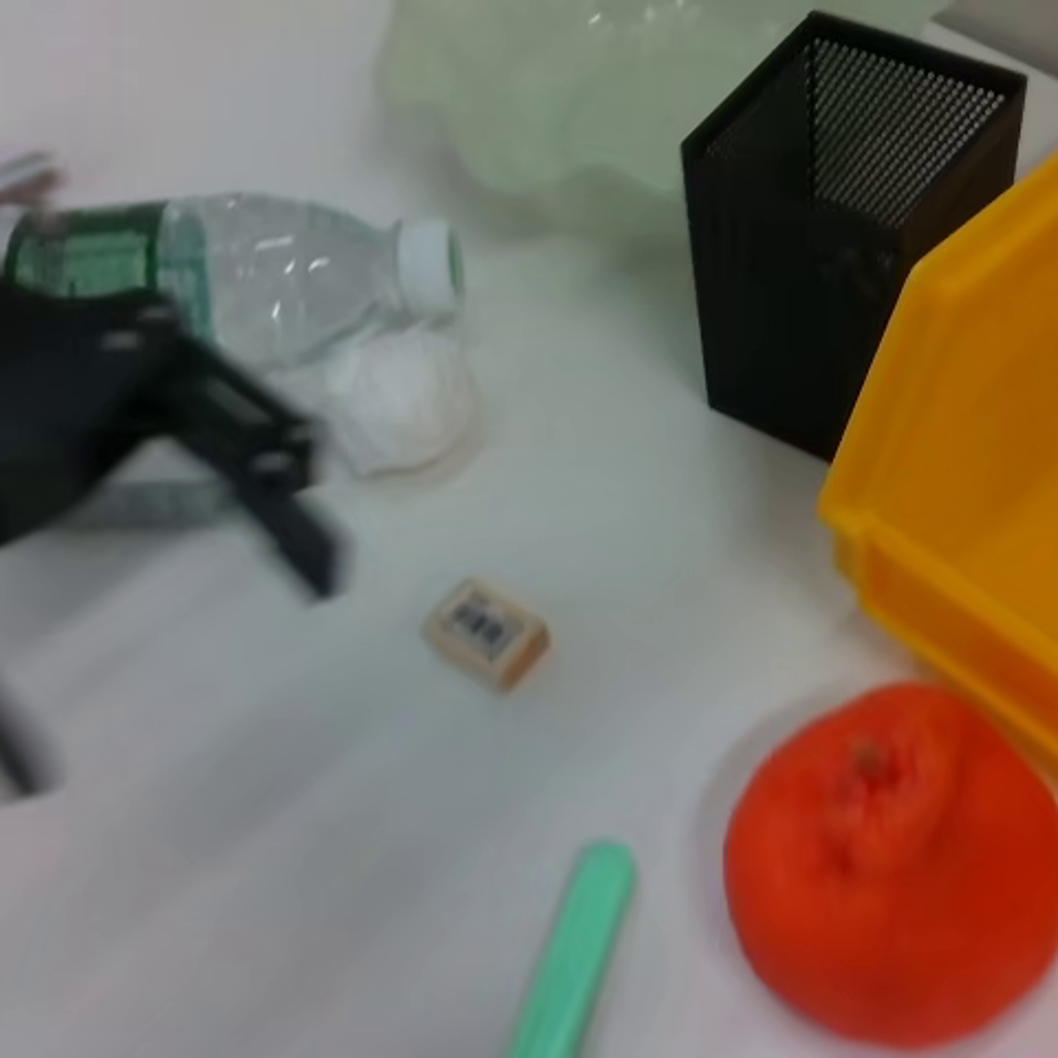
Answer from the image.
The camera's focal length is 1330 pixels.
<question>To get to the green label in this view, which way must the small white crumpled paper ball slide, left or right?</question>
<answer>left</answer>
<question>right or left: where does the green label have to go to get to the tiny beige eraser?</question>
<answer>right</answer>
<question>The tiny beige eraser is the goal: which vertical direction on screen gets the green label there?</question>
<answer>down</answer>
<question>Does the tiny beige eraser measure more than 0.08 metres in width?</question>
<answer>no</answer>
